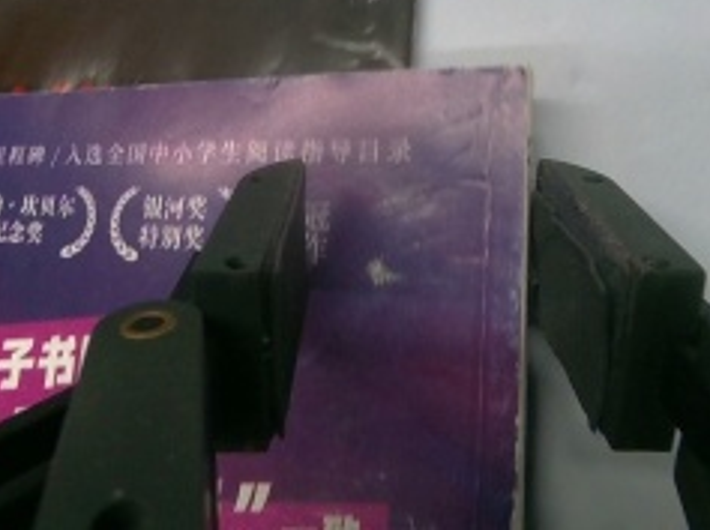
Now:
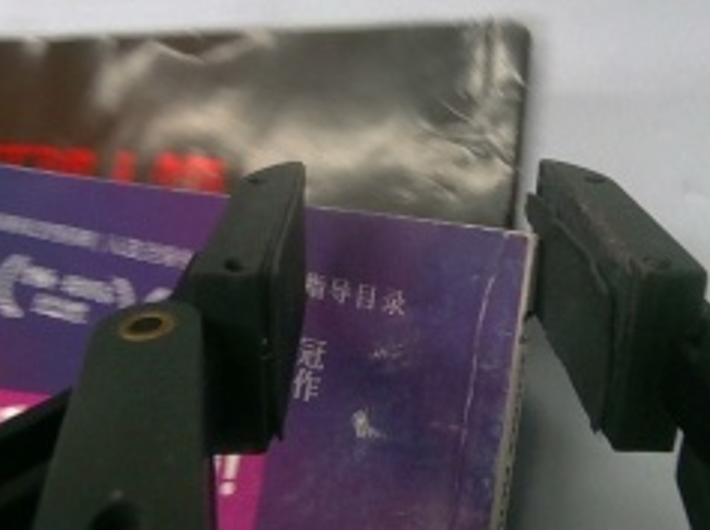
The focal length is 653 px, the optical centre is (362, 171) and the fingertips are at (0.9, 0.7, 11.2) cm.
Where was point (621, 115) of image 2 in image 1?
[509, 9]
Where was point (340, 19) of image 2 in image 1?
out of view
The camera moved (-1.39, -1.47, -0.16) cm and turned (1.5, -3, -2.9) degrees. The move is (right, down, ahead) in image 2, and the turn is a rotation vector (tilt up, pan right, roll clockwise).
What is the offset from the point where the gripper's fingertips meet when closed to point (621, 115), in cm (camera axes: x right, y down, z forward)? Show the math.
Same point in image 1: (509, 9)
Lens distortion: small
With the camera's turn undone = (509, 9) rotated by (-1.5, 3, 2.9) degrees = (552, 34)
Shift in y = 34 - 115 = -81 px
Pixels from centre = 34 - 171 = -137 px
Depth = (focal length * move down - pixels from centre * move ahead) / shift = (653 * (-1.47) - (-137) * (-0.16)) / (-81) = (-959.91 - 21.92) / (-81) = -981.83 / (-81) = 12.1 cm
Right of the camera = (x - centre x) * depth / focal length = (621 - 362) * 12.1 / 653 = 4.8 cm
Down from the camera = (y - centre y) * depth / focal length = (115 - 171) * 12.1 / 653 = -1.0 cm
Offset = (right, down, depth) - fingertips = (4.8, -1.0, 12.1) - (0.9, 0.7, 11.2) = (3.9, -1.7, 0.9) cm
Between the fingers? maybe
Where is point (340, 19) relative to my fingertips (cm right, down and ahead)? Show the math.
Same point in image 1: out of view, so can't triangulate
Depth: about 15.2 cm
Right of the camera = (x - centre x) * depth / focal length = (340 - 362) * 15.2 / 653 = -0.5 cm
Down from the camera = (y - centre y) * depth / focal length = (19 - 171) * 15.2 / 653 = -3.5 cm
Offset = (right, down, depth) - fingertips = (-0.5, -3.5, 15.2) - (0.9, 0.7, 11.2) = (-1.4, -4.2, 4.0) cm
Between the fingers? no
